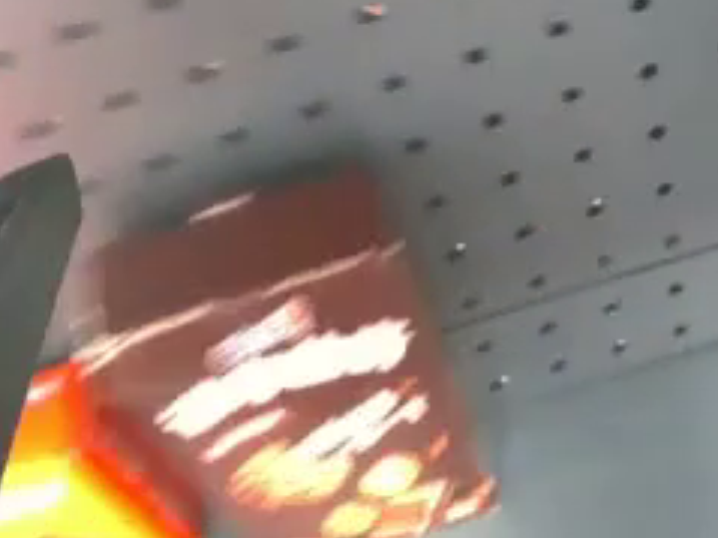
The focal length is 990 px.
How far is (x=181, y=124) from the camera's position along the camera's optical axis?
289 mm

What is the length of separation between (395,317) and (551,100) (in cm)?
8.3

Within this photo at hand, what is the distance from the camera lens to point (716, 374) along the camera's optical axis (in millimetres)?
382

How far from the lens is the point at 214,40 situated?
271 millimetres

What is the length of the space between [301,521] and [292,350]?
93 mm

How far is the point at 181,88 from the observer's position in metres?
0.280

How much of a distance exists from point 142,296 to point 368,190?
0.228ft

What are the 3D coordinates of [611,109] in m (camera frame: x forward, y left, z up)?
(0.305, -0.079, 0.050)

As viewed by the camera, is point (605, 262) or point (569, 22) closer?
point (569, 22)

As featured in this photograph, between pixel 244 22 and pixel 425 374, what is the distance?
0.385ft

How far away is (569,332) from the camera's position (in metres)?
0.374

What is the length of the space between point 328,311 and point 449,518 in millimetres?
128

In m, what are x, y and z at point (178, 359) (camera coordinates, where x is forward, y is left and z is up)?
(0.282, 0.050, -0.025)

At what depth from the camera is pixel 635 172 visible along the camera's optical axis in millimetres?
324

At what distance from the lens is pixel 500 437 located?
1.283ft

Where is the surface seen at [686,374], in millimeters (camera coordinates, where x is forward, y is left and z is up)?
(386, -130, -41)

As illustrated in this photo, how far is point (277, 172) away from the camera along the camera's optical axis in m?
0.306

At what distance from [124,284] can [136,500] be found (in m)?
0.100

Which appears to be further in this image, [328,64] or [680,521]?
[680,521]

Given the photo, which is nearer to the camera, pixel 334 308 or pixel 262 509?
pixel 334 308

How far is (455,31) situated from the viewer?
279 mm
